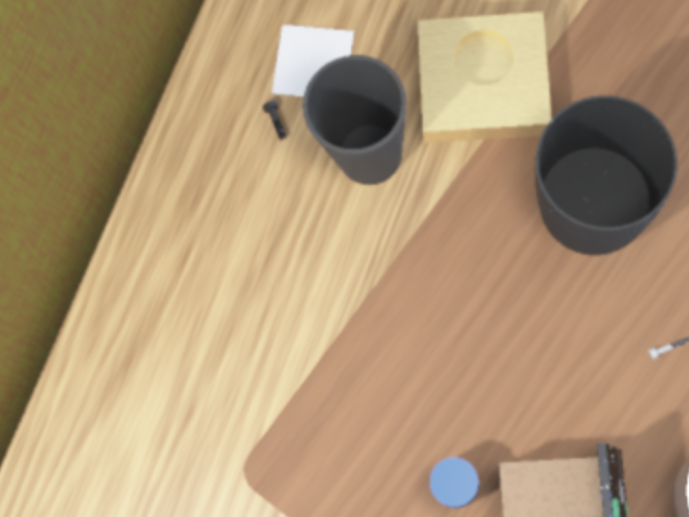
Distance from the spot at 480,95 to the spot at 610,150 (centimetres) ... 9.8
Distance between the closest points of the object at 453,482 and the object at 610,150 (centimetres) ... 15.9
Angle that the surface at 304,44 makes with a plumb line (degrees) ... 90
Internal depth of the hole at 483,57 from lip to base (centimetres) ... 1.0
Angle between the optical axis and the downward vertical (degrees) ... 13
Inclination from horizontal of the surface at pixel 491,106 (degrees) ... 0
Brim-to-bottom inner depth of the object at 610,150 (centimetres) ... 9.4
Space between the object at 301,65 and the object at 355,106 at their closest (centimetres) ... 2.2
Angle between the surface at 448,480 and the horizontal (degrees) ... 0
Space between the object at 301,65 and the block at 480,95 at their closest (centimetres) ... 4.8
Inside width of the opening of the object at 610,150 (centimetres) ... 8.4
